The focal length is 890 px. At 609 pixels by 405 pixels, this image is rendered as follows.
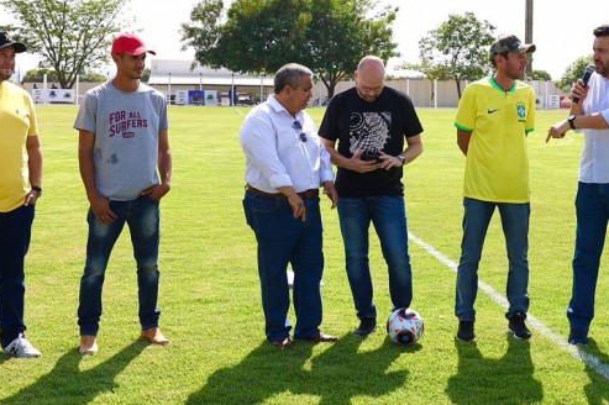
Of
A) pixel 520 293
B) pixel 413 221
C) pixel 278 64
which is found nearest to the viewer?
pixel 520 293

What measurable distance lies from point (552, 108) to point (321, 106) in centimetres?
1881

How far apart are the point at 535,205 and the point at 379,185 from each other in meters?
7.85

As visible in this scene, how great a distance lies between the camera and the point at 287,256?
20.4 ft

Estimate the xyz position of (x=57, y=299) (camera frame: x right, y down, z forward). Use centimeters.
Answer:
(-204, 80, 784)

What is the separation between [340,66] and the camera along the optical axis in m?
72.7

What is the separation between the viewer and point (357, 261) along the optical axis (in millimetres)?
6502

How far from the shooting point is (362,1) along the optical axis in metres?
74.1

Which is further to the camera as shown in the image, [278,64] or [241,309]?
[278,64]

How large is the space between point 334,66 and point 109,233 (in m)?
67.6

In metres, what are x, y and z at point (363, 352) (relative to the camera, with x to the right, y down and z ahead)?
(0.41, 1.01, 6.07)

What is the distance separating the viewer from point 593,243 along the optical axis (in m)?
6.08

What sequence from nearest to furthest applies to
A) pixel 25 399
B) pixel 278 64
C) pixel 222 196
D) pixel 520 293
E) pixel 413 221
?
1. pixel 25 399
2. pixel 520 293
3. pixel 413 221
4. pixel 222 196
5. pixel 278 64

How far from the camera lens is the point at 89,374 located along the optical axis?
575 cm

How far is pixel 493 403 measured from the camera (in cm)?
500

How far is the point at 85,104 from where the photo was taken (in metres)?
6.06

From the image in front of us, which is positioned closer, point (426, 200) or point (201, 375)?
point (201, 375)

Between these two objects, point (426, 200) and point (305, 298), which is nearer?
point (305, 298)

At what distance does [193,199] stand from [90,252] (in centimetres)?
814

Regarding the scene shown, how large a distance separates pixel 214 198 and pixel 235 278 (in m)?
6.02

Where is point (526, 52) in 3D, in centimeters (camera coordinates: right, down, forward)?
(156, -105, 607)

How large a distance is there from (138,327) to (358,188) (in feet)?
6.44

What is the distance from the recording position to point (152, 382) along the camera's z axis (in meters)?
5.56
